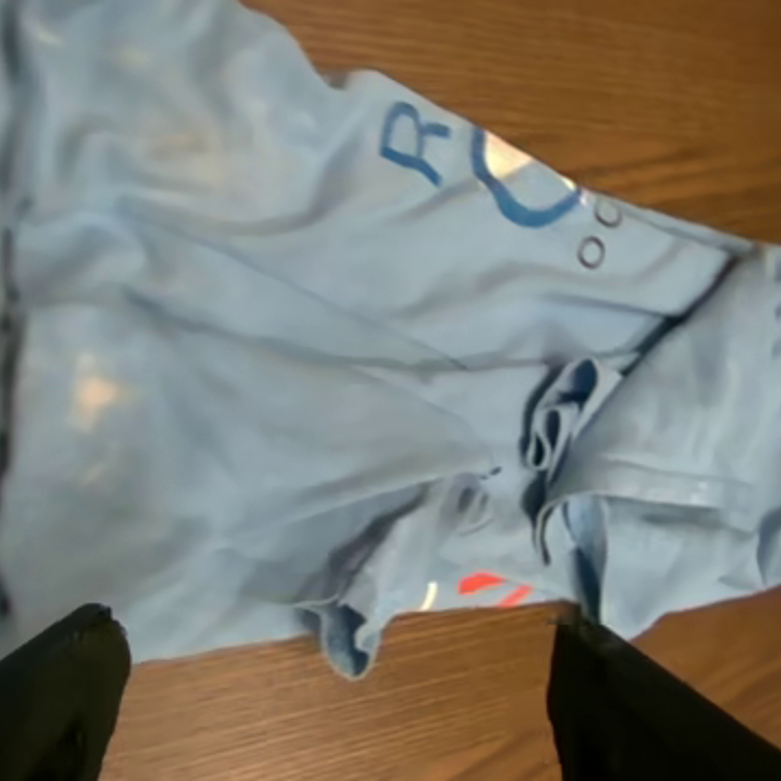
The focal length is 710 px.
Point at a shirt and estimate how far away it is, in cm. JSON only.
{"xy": [252, 369], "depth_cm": 27.6}
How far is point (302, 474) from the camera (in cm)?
28.3
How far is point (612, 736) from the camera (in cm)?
7.6
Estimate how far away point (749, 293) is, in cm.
35.4
